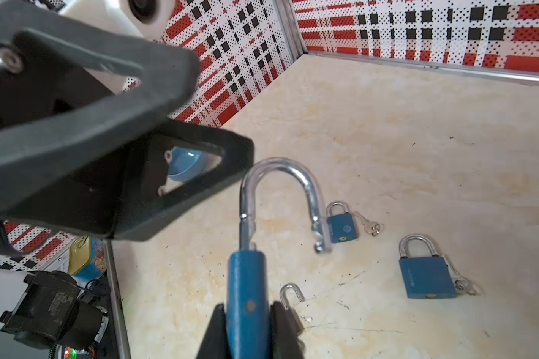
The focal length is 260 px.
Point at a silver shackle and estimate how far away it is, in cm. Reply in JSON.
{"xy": [256, 170], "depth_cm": 10.0}
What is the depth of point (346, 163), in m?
0.44
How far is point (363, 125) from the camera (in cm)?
47.6
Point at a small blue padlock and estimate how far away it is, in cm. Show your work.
Location: (426, 277)
Opposite edges: (417, 234), (433, 298)
Size in pixels = sqrt((433 - 417)^2 + (298 - 234)^2) = 66 px
Physical size: about 7.2 cm
Distance from the camera = focal length * physical size / size in pixels = 260 * 7.2 / 66 = 28.4 cm
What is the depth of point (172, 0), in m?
0.15
